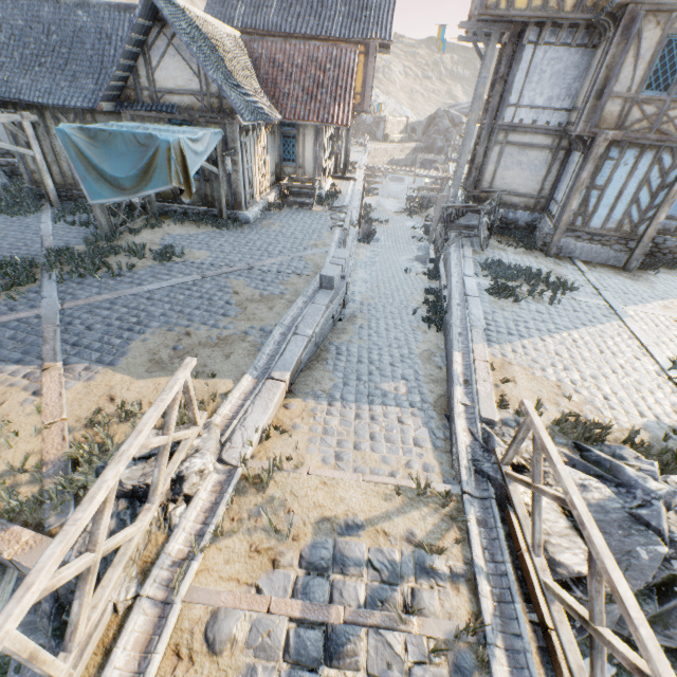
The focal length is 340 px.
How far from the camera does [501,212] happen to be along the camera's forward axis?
1380 centimetres

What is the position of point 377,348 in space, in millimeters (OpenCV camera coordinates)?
(948, 247, 8312)

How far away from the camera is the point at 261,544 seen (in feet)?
12.4

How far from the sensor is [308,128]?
15.9 meters

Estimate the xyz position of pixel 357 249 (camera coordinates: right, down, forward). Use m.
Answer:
(1.13, -5.45, 20.62)

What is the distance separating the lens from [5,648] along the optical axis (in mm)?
2180

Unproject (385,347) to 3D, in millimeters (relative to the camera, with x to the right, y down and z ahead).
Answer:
(1169, 223, 8406)

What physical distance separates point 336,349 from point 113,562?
219 inches

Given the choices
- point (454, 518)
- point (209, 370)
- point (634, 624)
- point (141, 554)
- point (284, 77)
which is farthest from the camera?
point (284, 77)

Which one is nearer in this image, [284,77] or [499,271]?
[499,271]

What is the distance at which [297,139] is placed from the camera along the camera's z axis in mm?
16125

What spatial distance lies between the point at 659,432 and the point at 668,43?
36.2 ft

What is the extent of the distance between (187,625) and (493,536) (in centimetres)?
335

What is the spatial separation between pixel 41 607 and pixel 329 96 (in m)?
18.6

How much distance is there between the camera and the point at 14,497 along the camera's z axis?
397cm

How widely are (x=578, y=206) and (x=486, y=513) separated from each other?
1250 centimetres

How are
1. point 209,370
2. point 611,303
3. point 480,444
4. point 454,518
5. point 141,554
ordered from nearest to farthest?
1. point 141,554
2. point 454,518
3. point 480,444
4. point 209,370
5. point 611,303

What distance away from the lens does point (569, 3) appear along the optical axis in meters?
10.7

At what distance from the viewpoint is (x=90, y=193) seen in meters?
9.71

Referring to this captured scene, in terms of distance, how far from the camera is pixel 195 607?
326cm

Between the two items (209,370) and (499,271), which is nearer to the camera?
(209,370)

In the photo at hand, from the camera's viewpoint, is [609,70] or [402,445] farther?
[609,70]

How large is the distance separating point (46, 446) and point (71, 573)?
2.79 meters
